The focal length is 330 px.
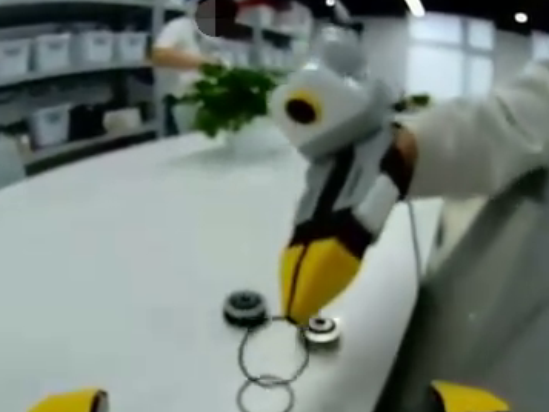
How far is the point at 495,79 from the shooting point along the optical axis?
13.011 feet

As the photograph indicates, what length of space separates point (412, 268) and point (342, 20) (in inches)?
88.41

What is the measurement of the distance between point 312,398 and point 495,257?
21.8 cm

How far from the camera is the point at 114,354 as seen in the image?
0.828ft

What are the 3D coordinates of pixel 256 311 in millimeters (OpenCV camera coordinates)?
(-17, 99, 297)

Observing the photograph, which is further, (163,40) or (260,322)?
(163,40)

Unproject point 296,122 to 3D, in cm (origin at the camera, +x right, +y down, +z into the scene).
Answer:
(1.5, -6.0, 22.6)

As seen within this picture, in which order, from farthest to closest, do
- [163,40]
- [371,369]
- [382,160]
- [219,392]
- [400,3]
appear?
[400,3]
[163,40]
[371,369]
[219,392]
[382,160]

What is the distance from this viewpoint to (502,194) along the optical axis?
1.055 feet

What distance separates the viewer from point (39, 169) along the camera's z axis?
7.042 feet

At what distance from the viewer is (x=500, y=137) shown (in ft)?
0.832

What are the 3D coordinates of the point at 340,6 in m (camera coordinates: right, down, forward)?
(0.495, -1.484, 2.063)

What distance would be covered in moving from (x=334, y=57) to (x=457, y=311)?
0.254 metres

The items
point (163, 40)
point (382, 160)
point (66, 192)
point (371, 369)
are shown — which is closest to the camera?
point (382, 160)

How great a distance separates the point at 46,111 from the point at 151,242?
215.2 centimetres

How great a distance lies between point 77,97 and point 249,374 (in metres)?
2.919

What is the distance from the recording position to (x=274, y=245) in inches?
18.31

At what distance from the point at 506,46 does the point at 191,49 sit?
16.040ft

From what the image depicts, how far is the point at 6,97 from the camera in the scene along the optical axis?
71.00 inches

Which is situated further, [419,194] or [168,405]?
[419,194]

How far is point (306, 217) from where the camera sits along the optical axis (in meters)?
0.225

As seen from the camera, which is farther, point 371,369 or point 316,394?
point 371,369

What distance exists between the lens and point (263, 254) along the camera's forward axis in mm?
438
